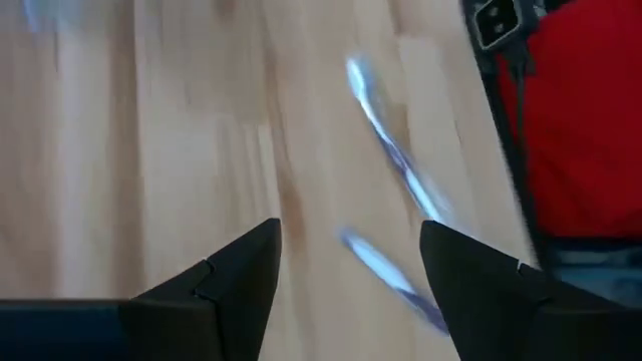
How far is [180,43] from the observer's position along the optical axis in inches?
9.28

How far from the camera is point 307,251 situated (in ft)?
0.76

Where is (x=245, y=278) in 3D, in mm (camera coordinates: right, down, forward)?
(-17, 21, 72)

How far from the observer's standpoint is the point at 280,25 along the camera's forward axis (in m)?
0.27

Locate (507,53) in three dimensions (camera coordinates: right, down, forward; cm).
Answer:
(18.1, -12.7, 31.6)

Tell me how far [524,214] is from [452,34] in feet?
0.65

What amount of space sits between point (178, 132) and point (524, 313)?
21.9cm

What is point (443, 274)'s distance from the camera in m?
0.09

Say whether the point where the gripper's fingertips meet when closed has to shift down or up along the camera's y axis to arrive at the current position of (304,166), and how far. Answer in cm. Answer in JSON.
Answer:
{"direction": "up", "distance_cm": 3.1}

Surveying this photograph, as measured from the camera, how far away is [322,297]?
22.8 centimetres

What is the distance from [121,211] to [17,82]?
0.326 feet

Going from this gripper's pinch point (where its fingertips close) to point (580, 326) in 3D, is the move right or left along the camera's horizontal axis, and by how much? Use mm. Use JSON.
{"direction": "right", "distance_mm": 29}

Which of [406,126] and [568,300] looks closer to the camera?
[568,300]

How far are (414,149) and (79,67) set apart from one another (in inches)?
10.06

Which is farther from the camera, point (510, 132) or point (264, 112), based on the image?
point (510, 132)

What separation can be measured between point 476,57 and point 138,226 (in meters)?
0.35

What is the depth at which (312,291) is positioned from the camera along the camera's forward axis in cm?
22.6

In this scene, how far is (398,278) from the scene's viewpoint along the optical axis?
0.823 ft

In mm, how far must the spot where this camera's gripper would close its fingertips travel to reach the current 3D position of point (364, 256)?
142

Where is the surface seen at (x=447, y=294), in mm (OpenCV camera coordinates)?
(34, 30, 88)

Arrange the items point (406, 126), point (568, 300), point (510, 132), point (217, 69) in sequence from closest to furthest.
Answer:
point (568, 300) < point (217, 69) < point (406, 126) < point (510, 132)

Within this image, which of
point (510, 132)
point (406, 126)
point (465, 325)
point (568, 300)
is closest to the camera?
point (568, 300)

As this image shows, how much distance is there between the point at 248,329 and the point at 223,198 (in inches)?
6.14

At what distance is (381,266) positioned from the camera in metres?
0.25

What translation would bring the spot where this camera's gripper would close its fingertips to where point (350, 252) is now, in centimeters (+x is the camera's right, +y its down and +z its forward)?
(1.0, 3.2, 13.3)

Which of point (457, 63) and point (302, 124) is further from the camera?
point (457, 63)

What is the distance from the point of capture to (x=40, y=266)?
0.18 m
